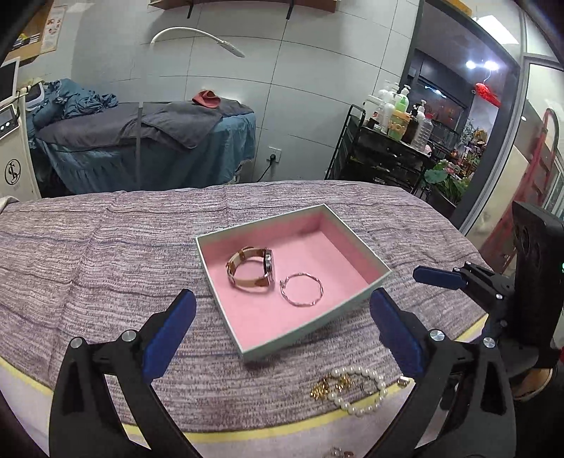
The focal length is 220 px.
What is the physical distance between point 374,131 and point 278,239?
2.194 ft

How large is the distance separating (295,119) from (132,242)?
1.195m

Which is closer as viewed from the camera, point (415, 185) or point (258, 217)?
point (258, 217)

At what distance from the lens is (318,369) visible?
18.9cm

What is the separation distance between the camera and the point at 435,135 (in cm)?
351.0

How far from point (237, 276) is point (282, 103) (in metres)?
1.202

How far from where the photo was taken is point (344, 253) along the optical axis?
0.314 meters

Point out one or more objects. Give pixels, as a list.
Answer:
- pearl bracelet (363, 391)

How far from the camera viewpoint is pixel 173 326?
80 mm

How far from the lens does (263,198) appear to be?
405 millimetres

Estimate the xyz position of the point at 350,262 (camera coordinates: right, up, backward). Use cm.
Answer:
(10.2, -5.3, -30.7)

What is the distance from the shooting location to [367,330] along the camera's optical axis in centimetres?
22.8

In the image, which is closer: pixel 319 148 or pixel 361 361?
pixel 361 361

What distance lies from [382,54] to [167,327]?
144.5 centimetres

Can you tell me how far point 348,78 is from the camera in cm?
99.3

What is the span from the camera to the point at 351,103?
108.0 cm

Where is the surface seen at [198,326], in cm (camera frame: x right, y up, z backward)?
(-9.1, -10.9, -21.0)

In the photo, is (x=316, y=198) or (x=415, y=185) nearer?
(x=316, y=198)
